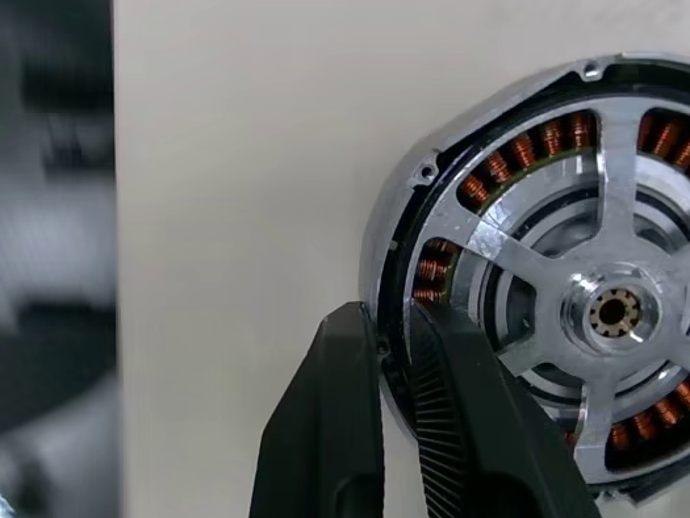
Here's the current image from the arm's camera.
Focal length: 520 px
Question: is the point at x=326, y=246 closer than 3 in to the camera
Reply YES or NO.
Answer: NO

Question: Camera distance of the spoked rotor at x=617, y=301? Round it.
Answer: Looks like 4 in.

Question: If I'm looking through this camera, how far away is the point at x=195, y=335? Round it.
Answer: Its depth is about 5 in.

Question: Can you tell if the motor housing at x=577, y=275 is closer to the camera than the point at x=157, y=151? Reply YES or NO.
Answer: YES

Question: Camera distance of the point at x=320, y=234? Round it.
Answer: It's about 5 in away.

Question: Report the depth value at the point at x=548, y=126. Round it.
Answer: Around 4 in.

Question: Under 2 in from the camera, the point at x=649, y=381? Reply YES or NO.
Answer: NO

